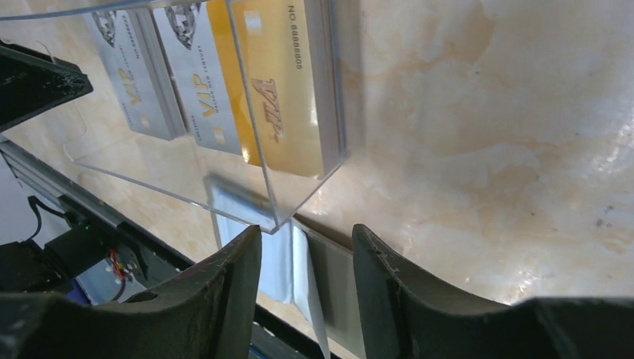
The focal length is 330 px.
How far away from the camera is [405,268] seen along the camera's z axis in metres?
0.09

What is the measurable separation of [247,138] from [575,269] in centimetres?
17.5

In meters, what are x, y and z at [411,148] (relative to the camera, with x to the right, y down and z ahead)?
(0.045, -0.015, 0.158)

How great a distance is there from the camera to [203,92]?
0.646 feet

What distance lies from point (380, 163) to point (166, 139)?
6.68 inches

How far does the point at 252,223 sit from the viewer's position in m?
0.24

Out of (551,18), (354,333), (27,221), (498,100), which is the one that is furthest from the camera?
(27,221)

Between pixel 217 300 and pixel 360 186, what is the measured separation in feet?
0.40

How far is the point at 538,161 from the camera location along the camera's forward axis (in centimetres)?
13.0

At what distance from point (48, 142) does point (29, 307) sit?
1.755 ft

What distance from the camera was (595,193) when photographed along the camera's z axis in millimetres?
125

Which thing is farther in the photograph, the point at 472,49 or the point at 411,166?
the point at 411,166

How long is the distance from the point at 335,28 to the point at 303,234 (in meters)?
0.13

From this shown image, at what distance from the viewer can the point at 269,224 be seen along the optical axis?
9.38 inches

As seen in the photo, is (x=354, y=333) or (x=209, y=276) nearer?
(x=209, y=276)

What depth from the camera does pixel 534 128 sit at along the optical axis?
126mm

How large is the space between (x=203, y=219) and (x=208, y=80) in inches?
6.22

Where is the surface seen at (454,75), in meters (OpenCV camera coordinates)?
(0.054, -0.041, 0.132)

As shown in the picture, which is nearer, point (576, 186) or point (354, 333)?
point (576, 186)

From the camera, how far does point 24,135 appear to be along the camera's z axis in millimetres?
488

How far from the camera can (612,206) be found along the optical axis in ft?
0.41

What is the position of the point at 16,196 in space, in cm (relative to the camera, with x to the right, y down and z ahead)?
(-60.6, 3.3, 66.2)

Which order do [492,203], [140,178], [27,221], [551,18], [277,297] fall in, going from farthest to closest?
1. [27,221]
2. [140,178]
3. [277,297]
4. [492,203]
5. [551,18]
